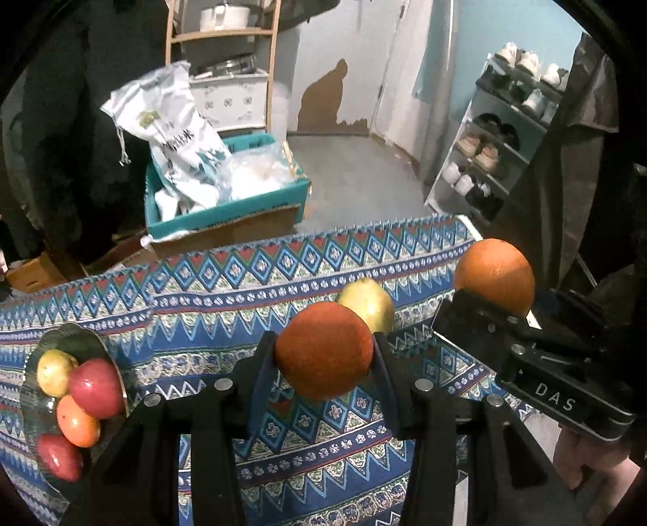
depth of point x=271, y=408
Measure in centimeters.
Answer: 23.5 cm from the camera.
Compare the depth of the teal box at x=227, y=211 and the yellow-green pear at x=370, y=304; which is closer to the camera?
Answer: the yellow-green pear
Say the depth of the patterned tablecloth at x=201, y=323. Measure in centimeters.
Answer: About 26.4 cm from the camera.
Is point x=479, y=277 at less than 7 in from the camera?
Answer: yes
